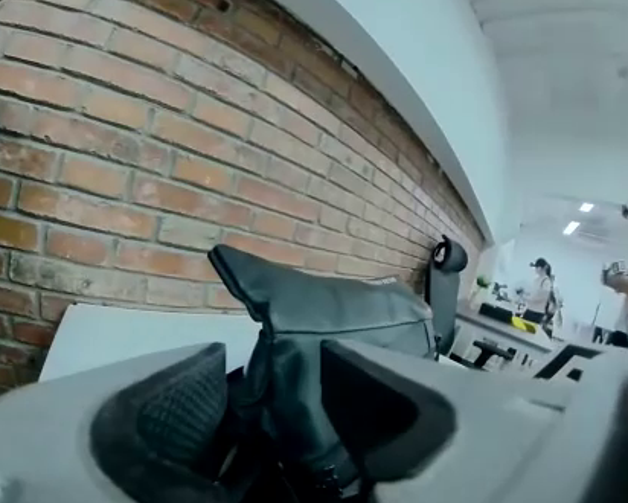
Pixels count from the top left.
<question>Next: the point at (326, 243) or the point at (464, 282), which is closer to the camera?</question>
<answer>the point at (326, 243)</answer>
<question>Next: the point at (416, 128) or the point at (467, 195), which is closer to the camera?</question>
<answer>the point at (416, 128)</answer>
<question>Next: the point at (482, 119) or the point at (339, 75), which is closer to the camera?</question>
<answer>the point at (339, 75)</answer>
<question>Can you tell how far the point at (183, 63) is from the camera? Round it.</question>
<answer>28 centimetres</answer>
<question>Estimate the distance that separates the point at (326, 243) and the point at (467, 195). Round it.</question>
<answer>108 centimetres</answer>
